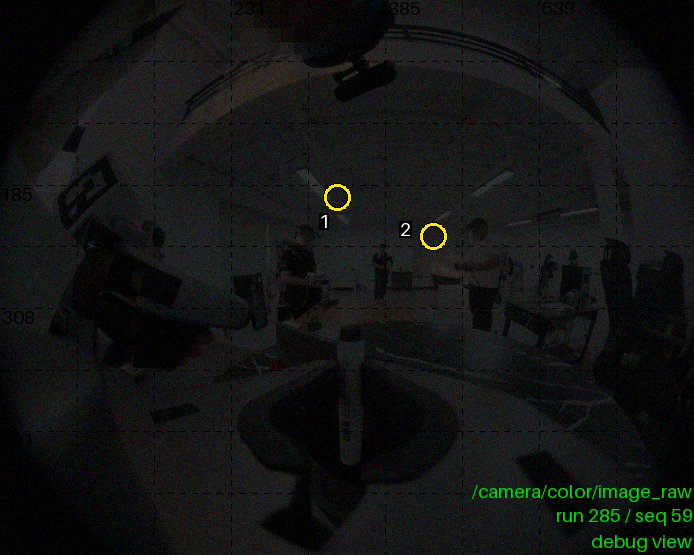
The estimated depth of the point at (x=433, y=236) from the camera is 5.13 meters.
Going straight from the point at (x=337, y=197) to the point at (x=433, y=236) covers 3.45 meters.
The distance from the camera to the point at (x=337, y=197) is 3.74 meters.
